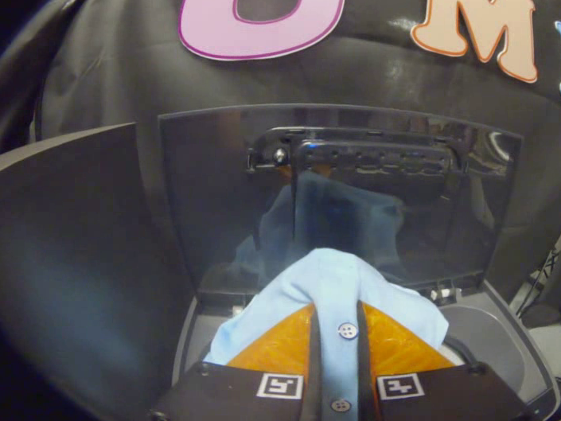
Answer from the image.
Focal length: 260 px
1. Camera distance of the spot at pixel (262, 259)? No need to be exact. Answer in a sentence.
It's about 25 cm away.
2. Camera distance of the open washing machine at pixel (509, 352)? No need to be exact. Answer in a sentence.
It's about 16 cm away.
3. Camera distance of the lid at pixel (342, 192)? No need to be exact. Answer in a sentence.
It's about 21 cm away.
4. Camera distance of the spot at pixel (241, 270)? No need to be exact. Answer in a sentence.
It's about 26 cm away.
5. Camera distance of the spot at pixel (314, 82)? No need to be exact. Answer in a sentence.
It's about 34 cm away.
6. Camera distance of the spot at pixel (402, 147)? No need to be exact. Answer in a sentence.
It's about 19 cm away.
